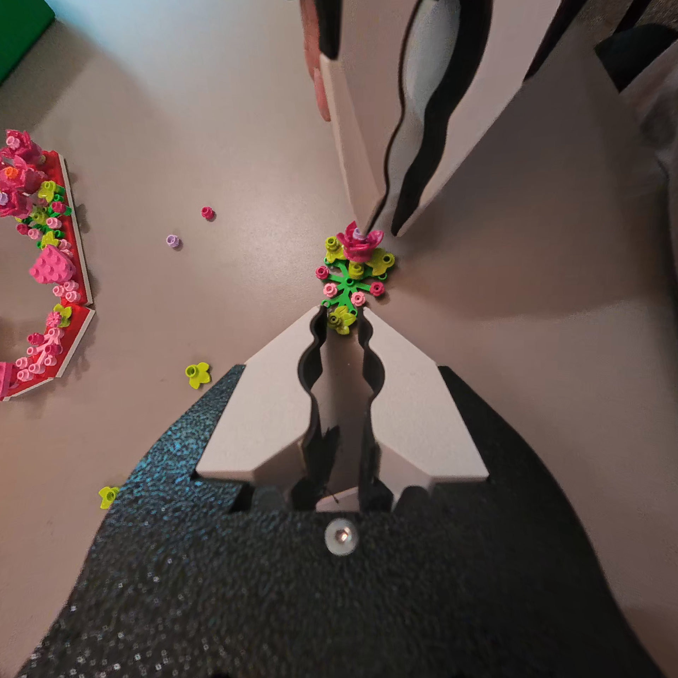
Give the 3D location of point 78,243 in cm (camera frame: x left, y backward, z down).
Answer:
(18.2, -19.9, -6.6)

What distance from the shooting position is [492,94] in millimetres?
93

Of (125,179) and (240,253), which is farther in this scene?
(125,179)

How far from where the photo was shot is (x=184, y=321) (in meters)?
0.176

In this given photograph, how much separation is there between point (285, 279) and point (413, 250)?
0.245 ft

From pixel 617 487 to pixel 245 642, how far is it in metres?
0.156

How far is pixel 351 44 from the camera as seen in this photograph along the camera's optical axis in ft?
0.249

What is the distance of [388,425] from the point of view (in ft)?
0.245

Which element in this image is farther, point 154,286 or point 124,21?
point 124,21

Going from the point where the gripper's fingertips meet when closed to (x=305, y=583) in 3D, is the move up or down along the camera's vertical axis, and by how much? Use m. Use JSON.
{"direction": "down", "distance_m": 0.053}

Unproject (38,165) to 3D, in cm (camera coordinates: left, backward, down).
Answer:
(22.0, -20.8, -12.7)

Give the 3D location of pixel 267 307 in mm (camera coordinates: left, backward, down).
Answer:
(42, -167, -18)

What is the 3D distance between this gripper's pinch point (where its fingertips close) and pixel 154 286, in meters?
0.126

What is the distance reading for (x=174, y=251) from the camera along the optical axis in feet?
0.611

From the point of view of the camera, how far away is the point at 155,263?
188 millimetres

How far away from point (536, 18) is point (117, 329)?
9.48 inches

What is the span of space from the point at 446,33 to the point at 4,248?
12.49 inches

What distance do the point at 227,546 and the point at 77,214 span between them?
0.874ft

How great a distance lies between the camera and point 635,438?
123 mm

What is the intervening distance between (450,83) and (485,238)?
0.243 ft

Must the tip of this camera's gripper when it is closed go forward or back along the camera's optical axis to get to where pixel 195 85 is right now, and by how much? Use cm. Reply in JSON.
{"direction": "forward", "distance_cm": 5.5}

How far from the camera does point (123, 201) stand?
0.202 meters

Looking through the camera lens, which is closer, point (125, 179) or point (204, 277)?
point (204, 277)

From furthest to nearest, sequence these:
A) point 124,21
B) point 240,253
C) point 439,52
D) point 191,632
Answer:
point 124,21 → point 240,253 → point 439,52 → point 191,632

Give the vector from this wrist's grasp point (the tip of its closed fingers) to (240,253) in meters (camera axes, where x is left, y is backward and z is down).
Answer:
(0.061, -0.025, -0.038)

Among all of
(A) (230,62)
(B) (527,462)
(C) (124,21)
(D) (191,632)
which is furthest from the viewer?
(C) (124,21)

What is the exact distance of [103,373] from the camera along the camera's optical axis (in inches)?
7.12
